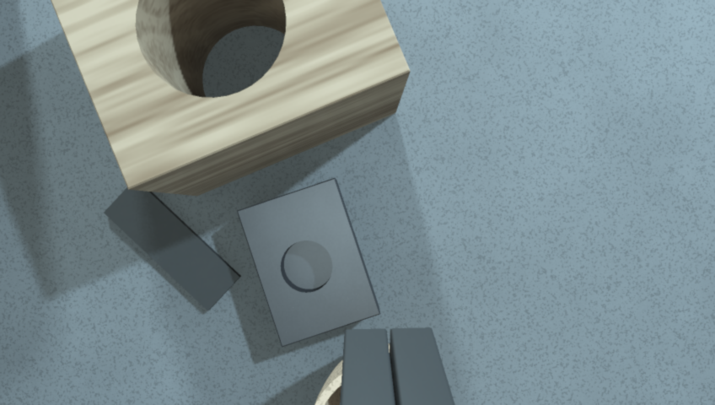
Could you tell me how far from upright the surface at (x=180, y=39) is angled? about 0°
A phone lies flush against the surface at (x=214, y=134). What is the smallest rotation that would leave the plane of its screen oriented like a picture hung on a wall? about 90°
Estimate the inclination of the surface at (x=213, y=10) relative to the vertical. about 0°
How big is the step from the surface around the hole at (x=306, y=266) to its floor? about 1.1 cm
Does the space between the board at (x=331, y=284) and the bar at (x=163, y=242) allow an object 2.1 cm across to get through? no
